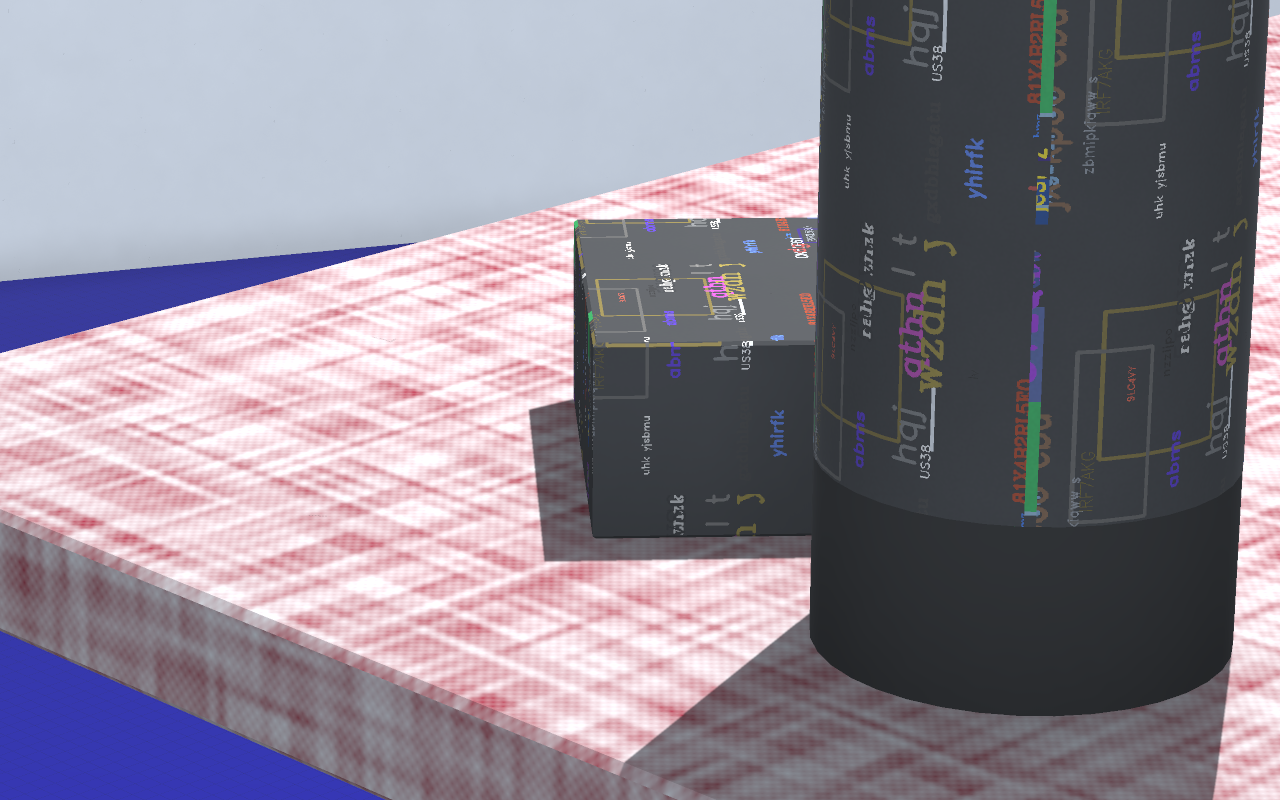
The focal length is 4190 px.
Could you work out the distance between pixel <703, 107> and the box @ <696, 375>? 2524 mm
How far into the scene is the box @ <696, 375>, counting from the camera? 914 mm
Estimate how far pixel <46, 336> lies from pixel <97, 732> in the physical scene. 761 mm
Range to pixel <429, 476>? 964 mm
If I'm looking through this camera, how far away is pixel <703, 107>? 3427 mm
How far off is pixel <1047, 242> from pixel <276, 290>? 346 mm
